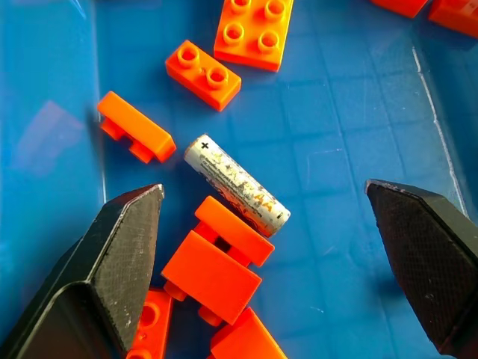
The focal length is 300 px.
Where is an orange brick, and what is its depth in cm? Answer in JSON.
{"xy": [206, 78], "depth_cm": 12.4}
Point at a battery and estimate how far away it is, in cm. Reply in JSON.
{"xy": [263, 211], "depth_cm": 11.1}
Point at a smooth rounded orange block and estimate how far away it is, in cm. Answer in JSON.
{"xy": [123, 120], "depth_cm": 11.3}
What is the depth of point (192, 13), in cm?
14.3
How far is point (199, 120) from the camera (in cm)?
13.0
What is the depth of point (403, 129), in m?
0.140
